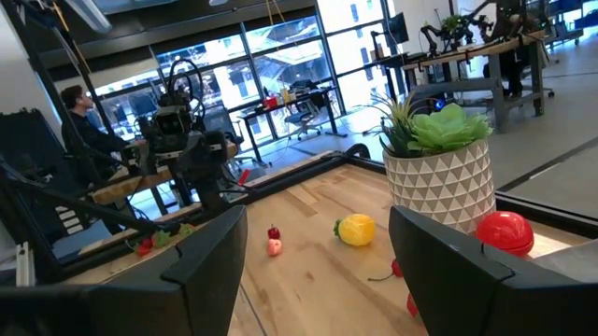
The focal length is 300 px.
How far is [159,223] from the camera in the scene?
0.703 m

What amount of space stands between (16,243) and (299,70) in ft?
13.873

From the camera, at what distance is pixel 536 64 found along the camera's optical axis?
293.6 centimetres

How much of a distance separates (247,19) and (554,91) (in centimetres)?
411.8

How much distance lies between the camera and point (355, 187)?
0.665 m

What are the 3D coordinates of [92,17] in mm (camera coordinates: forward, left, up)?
(2725, 1867, 1358)

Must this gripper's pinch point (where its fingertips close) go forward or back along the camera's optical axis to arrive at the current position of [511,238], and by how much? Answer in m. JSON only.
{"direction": "forward", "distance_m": 0.219}

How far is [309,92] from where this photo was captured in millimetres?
4312

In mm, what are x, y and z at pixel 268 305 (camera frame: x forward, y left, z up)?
(385, 38, -176)

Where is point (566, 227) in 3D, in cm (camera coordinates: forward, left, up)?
(35.6, -31.7, -7.1)

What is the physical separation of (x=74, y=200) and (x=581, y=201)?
2.393m

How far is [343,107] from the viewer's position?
4621 millimetres

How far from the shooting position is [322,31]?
4426 mm

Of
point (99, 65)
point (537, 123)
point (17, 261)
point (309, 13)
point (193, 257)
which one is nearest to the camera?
point (193, 257)

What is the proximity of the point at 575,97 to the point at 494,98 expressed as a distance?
4.248 feet

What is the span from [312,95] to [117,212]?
12.434 ft

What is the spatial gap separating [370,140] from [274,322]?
325.0cm

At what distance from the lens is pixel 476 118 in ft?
1.177

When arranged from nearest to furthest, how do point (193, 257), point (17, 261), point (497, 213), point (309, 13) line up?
point (193, 257), point (497, 213), point (17, 261), point (309, 13)

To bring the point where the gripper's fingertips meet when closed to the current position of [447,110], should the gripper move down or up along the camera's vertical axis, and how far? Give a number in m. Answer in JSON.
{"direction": "up", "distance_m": 0.090}

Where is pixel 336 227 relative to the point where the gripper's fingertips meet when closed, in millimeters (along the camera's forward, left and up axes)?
(371, -50, -76)

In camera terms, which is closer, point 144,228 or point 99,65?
point 144,228

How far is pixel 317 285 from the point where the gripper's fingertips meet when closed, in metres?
0.317

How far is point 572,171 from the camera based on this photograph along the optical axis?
2.066 metres

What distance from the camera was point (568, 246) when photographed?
334mm

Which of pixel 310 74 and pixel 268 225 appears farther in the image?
pixel 310 74

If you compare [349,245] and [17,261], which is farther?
[17,261]
